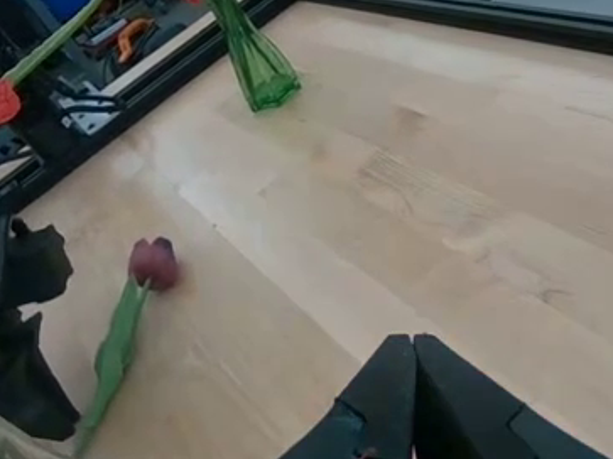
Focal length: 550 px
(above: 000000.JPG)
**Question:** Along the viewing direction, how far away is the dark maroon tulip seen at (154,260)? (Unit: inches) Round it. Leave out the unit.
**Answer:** 17

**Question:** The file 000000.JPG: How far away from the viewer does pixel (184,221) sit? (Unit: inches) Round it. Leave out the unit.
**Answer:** 20

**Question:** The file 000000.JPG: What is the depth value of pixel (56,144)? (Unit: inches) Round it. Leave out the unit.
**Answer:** 27

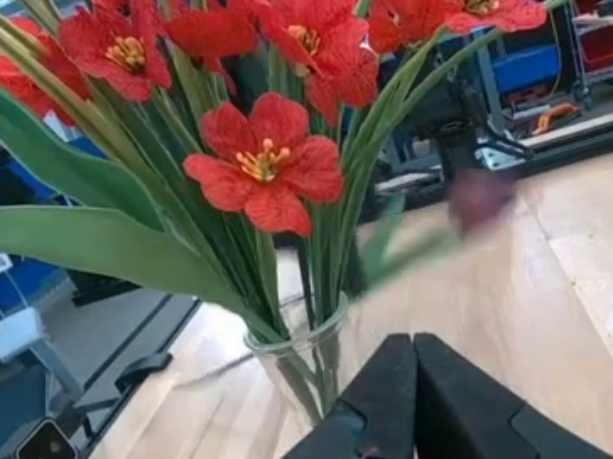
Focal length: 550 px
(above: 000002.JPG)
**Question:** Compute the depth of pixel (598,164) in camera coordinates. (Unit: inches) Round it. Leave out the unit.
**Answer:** 26

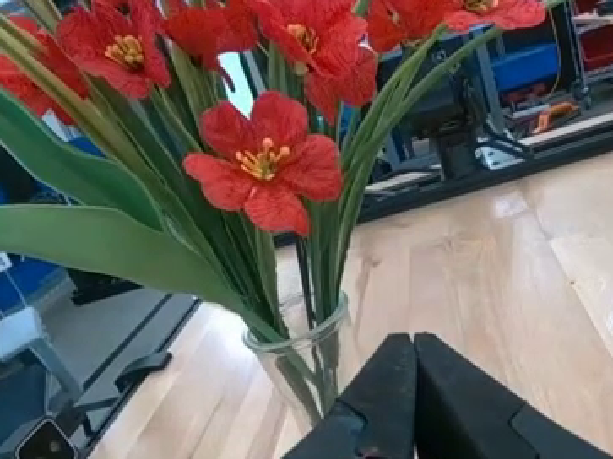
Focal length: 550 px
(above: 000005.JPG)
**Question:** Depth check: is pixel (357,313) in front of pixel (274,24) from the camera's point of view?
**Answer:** No

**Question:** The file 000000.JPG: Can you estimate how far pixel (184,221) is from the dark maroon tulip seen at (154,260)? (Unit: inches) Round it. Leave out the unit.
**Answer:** 3

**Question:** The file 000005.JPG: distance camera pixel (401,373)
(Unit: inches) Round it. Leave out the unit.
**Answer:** 3

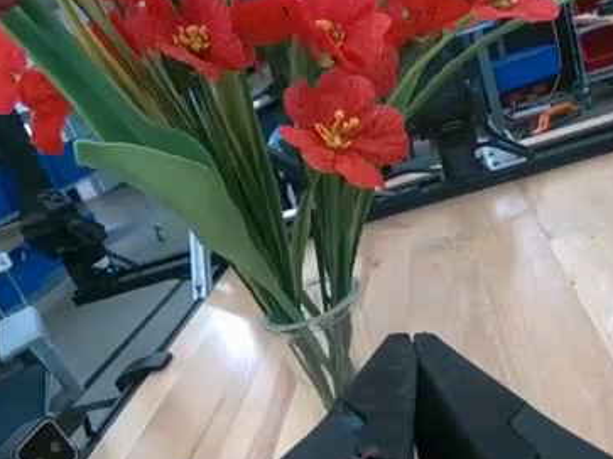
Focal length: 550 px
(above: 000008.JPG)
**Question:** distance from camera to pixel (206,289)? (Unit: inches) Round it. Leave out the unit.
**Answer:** 29

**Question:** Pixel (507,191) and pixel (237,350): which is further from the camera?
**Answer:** pixel (507,191)

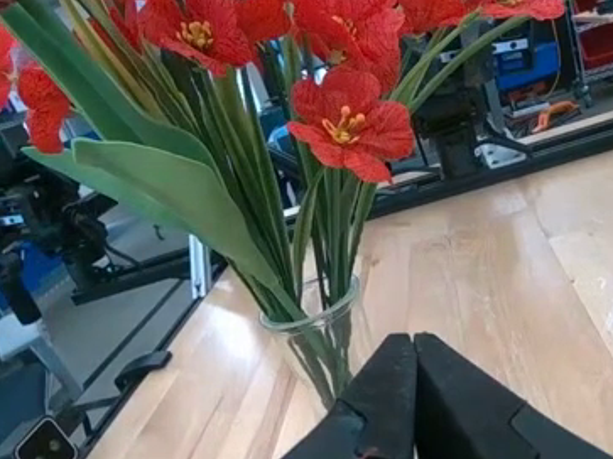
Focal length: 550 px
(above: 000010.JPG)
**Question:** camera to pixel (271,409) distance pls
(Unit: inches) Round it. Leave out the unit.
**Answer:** 17

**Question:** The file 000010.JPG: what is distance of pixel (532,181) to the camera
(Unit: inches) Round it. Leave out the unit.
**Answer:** 26

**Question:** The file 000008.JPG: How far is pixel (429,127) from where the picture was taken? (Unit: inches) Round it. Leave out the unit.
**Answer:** 28

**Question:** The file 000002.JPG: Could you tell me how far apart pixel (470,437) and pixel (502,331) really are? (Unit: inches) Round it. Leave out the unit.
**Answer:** 15

